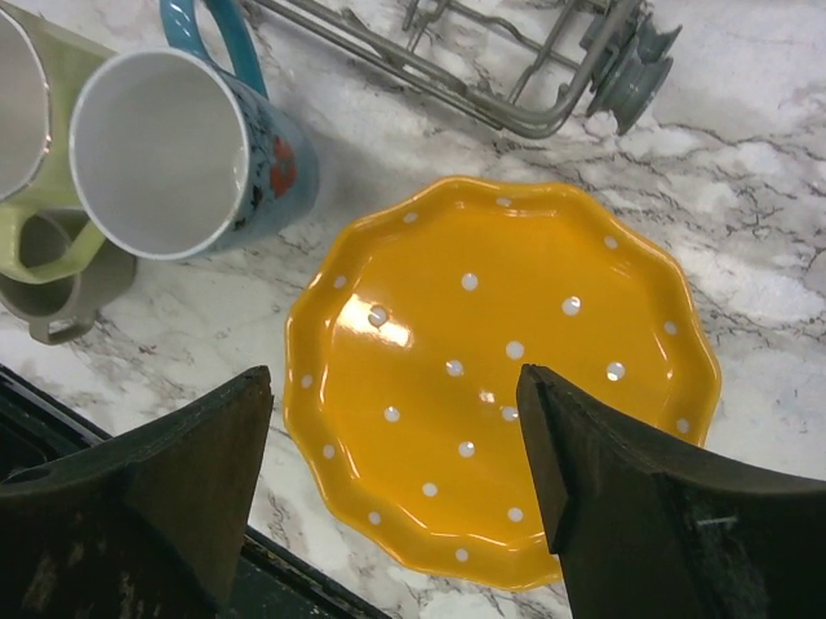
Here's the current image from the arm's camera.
Imagine looking back at the camera from the far side of the scene. Would the round blue ceramic mug at pixel (190,168) be on your left or right compared to the pale yellow glazed mug at pixel (47,63)?
A) left B) right
A) left
Should a person facing the camera turn left to look at the pale yellow glazed mug at pixel (47,63)?
A) yes B) no
B) no
